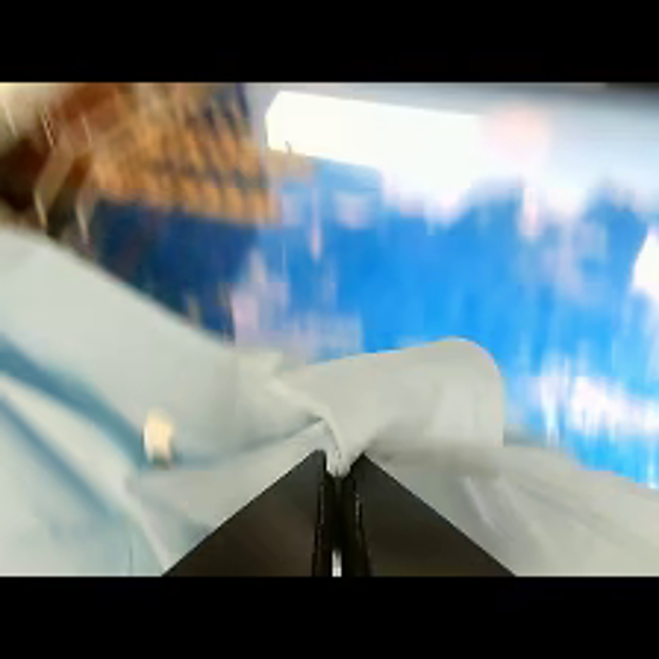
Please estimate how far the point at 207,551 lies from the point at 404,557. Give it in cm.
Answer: 3.1cm
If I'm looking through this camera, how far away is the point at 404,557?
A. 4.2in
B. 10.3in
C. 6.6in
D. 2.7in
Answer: A
